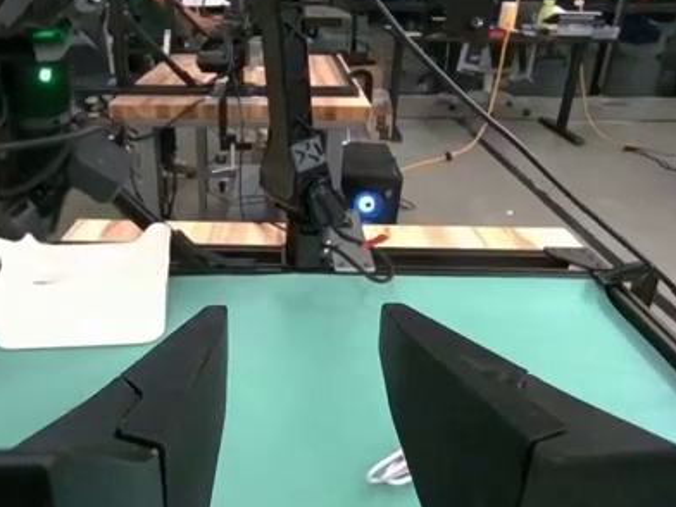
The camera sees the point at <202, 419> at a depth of 3.0in.
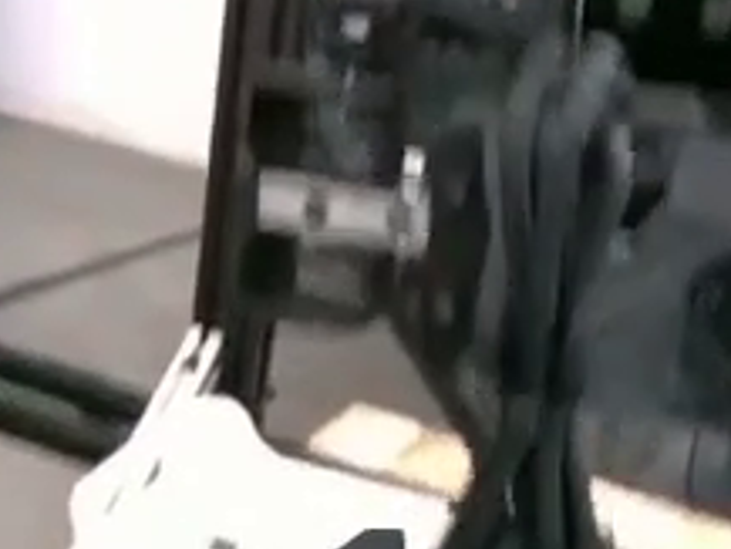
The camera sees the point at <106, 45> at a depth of 172.0in.
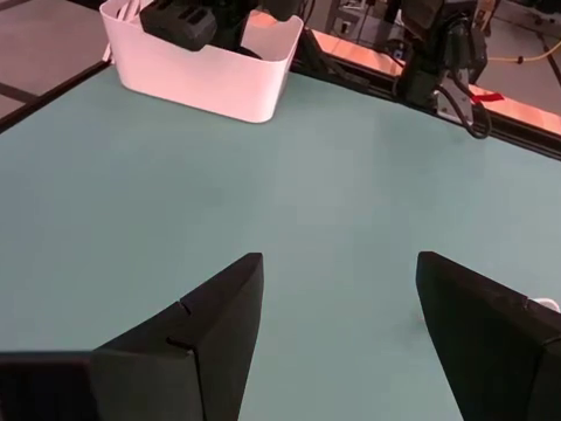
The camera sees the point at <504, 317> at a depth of 2.6in.
